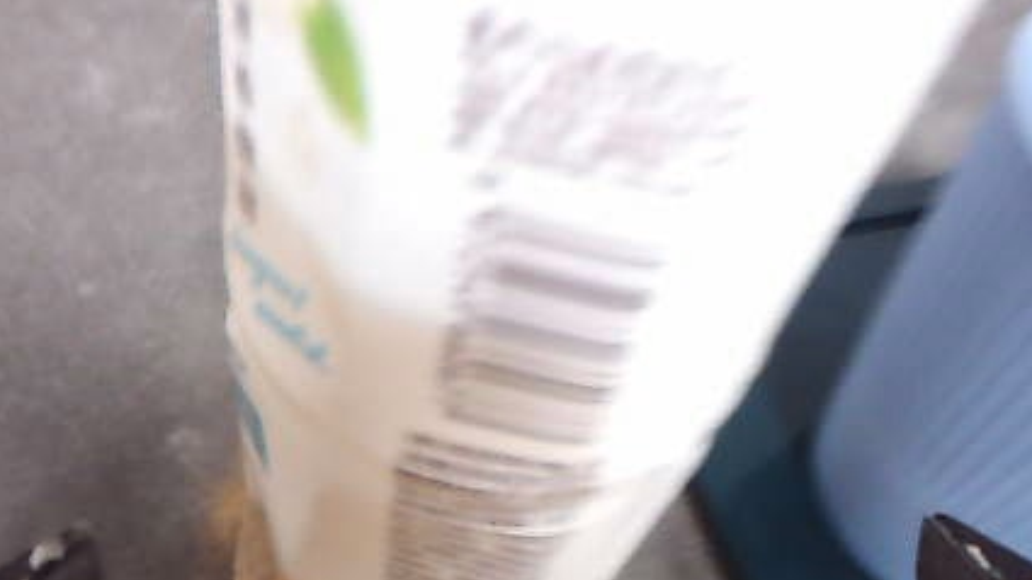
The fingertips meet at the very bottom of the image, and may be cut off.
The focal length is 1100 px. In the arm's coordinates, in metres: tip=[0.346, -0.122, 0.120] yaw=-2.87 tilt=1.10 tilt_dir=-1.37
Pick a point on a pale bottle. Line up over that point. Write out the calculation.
Pale bottle: pixel (520, 243)
Spot straight below the gripper: (522, 555)
Offset right in the picture ≈ -0.008 m
Offset up in the picture ≈ -0.001 m
Picture right, in the arm's axes = (cos(yaw), sin(yaw)) = (cos(-2.87), sin(-2.87)) = (-0.963, -0.268)
Picture up, in the arm's axes = (-sin(yaw), cos(yaw)) = (0.268, -0.963)
Move = offset right × picture right + offset up × picture up = -0.008 × (-0.963, -0.268) + (-0.001) × (0.268, -0.963) = (0.007, 0.003) m
Goal = tip + move = (0.346, -0.122) + (0.007, 0.003) = (0.353, -0.119) m
Length of the move = √(0.007² + 0.003²) = 0.008 m
Lined up before the move (within 0.02 m)? 0.008 < 0.02, so yes
